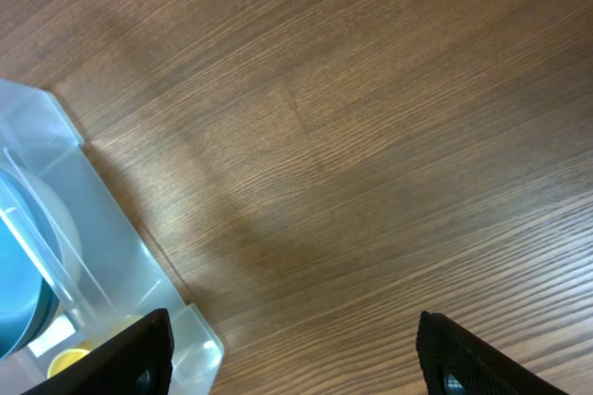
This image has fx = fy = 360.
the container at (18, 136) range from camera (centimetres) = 29
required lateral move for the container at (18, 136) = left
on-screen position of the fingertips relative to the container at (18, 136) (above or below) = below
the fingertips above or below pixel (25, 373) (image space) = above
